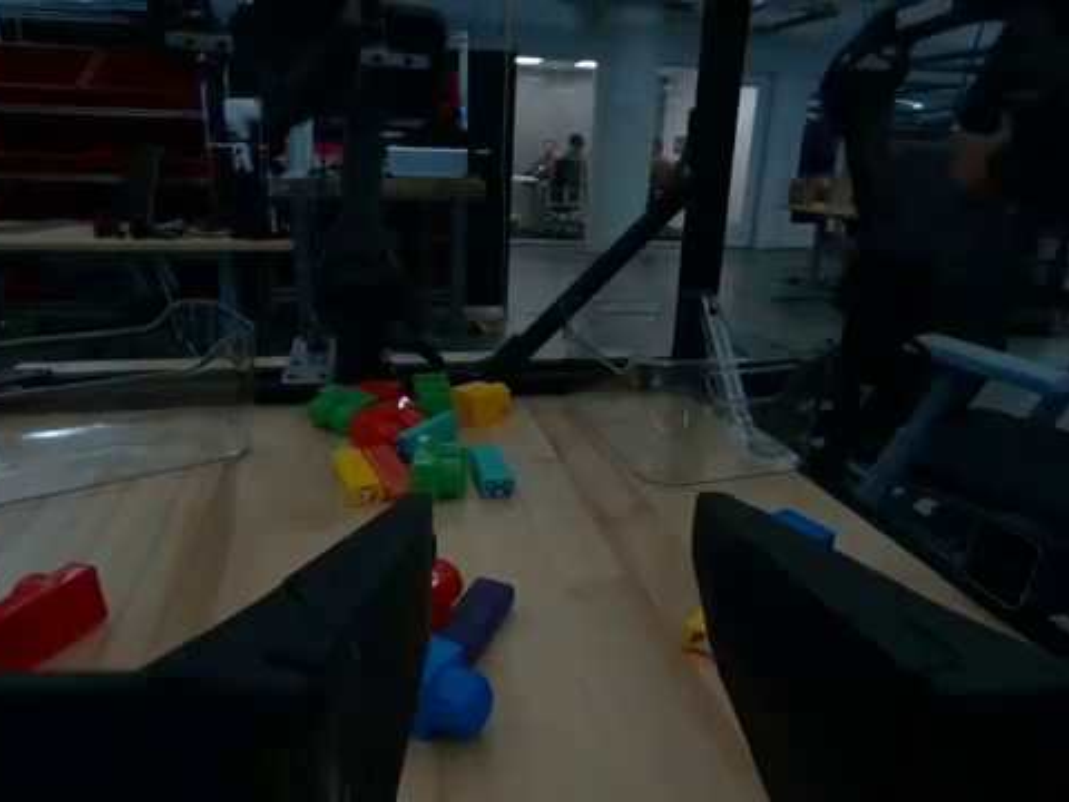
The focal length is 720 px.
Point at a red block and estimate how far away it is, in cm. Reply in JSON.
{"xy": [21, 631], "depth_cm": 34.8}
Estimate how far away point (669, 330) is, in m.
0.865
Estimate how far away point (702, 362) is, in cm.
76.8
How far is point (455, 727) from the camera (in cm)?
30.9
